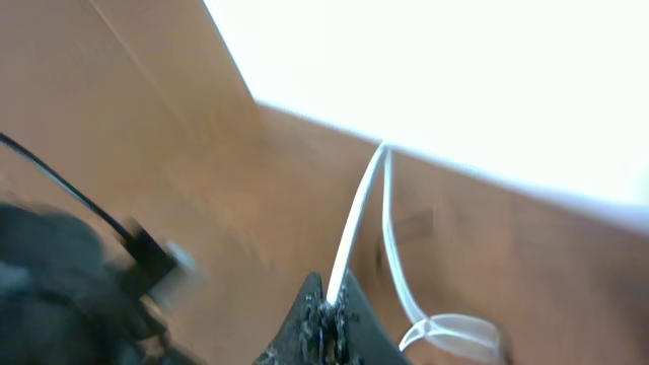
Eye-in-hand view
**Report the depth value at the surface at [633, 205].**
About 420 millimetres.

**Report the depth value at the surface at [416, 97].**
About 563 millimetres.

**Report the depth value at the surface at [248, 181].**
About 762 millimetres.

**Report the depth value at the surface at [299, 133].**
About 838 millimetres.

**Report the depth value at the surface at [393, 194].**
About 613 millimetres.

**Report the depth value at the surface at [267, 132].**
About 886 millimetres.

